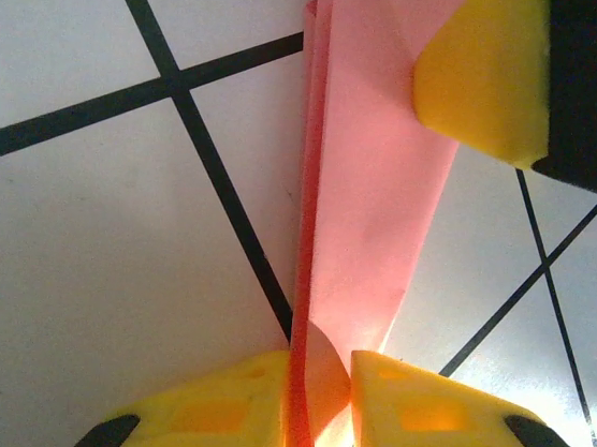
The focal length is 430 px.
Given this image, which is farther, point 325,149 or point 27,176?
point 325,149

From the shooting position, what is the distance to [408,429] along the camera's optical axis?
0.072 metres

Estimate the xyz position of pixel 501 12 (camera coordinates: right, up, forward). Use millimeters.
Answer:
(31, 32, 62)

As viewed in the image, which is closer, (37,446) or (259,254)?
(37,446)

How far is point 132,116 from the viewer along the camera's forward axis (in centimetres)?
7.9

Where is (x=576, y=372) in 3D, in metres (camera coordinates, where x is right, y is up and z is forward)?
(0.112, -0.060, 0.167)

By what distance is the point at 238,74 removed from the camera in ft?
0.293

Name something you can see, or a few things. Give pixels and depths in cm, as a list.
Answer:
- paper [368, 203]: 10.4 cm

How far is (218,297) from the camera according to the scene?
0.088 metres

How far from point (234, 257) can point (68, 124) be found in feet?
0.128

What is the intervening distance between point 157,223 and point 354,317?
0.052 meters

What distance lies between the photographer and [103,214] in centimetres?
7.6

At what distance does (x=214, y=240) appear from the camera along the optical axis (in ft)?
0.286

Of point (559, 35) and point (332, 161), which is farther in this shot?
point (332, 161)

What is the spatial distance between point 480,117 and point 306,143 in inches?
1.54

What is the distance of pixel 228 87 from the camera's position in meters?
0.088

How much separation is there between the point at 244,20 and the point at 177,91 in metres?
0.022

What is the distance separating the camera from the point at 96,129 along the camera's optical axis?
0.248 ft
